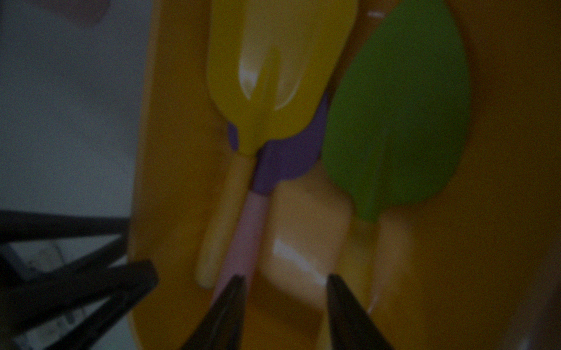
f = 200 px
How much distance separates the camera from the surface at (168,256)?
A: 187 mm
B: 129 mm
B
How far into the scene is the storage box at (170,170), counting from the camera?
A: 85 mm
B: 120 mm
B
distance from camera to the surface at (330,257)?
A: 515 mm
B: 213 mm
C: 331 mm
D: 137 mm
D
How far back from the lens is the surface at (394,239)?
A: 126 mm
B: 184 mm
A
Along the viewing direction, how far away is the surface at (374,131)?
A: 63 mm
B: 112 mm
B
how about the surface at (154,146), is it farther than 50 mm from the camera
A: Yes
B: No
A
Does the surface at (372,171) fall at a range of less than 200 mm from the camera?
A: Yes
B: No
A
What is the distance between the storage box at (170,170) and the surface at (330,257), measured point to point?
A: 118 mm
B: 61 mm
A
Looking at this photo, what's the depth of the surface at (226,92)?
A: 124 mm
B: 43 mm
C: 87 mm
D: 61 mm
A
